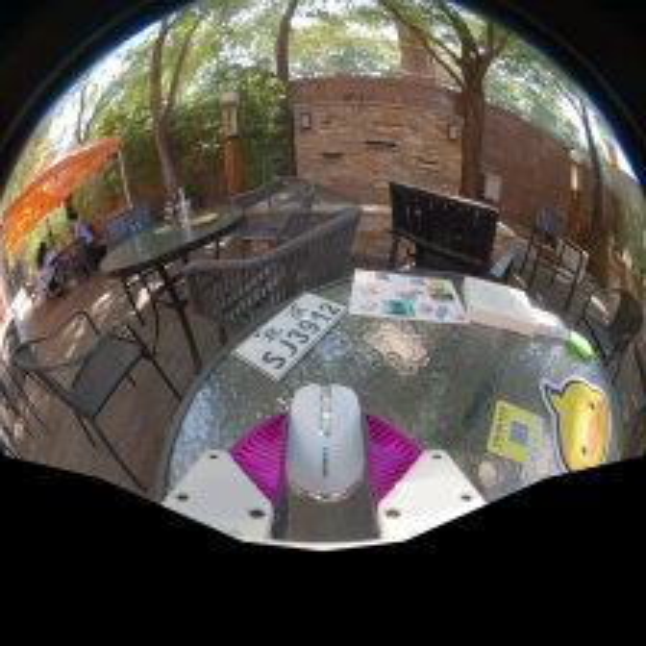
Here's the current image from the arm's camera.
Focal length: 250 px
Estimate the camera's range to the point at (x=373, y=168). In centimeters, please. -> 323.7
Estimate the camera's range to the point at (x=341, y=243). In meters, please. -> 0.744
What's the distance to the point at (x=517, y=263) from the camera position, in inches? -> 91.0
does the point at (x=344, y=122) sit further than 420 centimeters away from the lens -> Nope.
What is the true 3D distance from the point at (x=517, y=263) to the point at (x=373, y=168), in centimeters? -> 244.9
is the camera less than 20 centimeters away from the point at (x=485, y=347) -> Nope.
